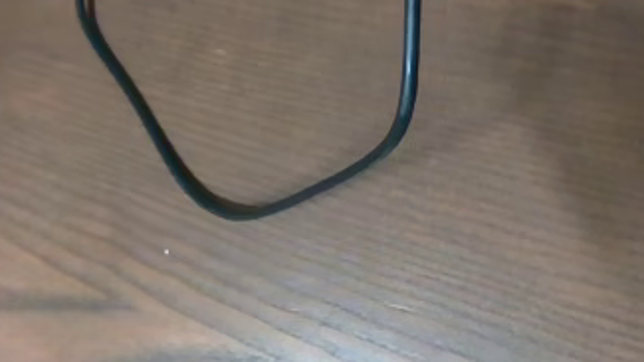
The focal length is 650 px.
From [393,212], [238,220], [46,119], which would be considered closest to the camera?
[393,212]

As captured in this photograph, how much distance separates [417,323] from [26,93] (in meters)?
0.23

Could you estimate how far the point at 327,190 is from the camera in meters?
0.28

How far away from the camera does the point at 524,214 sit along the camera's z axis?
0.827 ft

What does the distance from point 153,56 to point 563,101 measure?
0.20 metres

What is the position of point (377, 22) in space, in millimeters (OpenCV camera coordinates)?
(25, -70, 288)

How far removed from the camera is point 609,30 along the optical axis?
0.831 ft

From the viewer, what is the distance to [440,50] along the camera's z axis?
0.904 feet

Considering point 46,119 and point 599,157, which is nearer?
point 599,157

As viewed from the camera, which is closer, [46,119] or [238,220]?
[238,220]

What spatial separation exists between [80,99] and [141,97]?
36 millimetres

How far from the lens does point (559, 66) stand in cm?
25.7

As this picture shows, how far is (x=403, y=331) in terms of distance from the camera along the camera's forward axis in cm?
26.0

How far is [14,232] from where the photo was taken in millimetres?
335

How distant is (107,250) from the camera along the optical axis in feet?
1.03

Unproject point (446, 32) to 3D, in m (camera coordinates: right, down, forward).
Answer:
(0.054, -0.064, 0.276)

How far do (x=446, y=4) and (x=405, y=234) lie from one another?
10.1cm

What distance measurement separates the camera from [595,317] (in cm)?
23.6

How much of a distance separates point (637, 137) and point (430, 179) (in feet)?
0.27

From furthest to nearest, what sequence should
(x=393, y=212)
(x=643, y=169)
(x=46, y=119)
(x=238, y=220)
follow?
1. (x=46, y=119)
2. (x=238, y=220)
3. (x=393, y=212)
4. (x=643, y=169)

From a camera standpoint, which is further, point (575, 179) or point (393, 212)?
point (393, 212)

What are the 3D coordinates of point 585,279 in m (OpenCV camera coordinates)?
(0.102, 0.038, 0.240)

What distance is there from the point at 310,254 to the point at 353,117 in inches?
2.47
